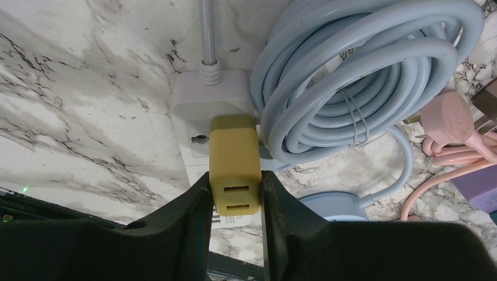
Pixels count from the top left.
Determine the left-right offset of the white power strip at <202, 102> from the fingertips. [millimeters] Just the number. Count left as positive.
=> 19
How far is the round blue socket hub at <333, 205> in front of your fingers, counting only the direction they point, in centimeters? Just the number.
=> 4.0
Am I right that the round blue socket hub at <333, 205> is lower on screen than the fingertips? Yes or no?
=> Yes.
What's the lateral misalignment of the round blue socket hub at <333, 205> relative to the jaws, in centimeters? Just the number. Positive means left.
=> -9.5
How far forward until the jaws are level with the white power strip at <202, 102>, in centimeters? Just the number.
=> 2.7
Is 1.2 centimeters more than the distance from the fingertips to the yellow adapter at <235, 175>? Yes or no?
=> No.
